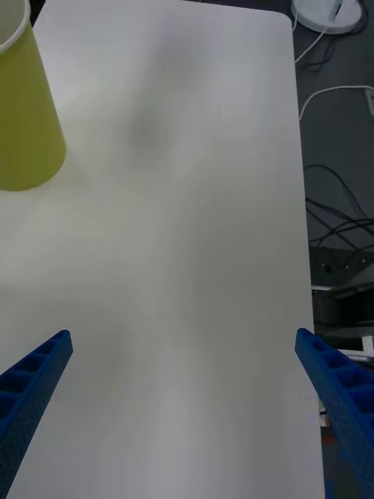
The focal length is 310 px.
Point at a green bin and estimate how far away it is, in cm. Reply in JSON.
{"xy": [26, 118], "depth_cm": 40.9}
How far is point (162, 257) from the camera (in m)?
0.479
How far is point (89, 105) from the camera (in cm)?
60.4
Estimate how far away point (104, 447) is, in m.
0.374
